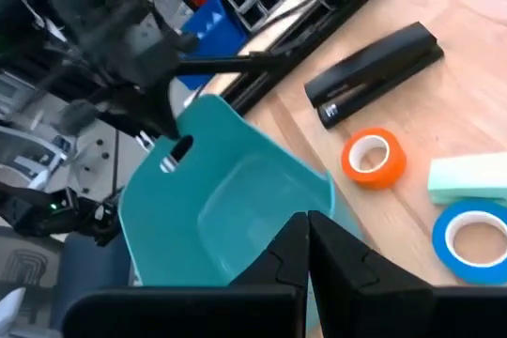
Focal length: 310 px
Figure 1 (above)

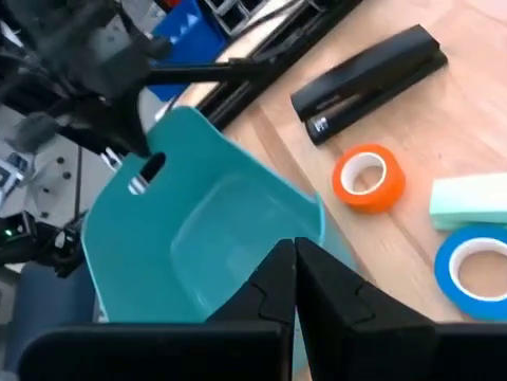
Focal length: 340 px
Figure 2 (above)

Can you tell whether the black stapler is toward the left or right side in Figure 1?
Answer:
right
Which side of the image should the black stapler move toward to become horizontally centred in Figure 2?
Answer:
left
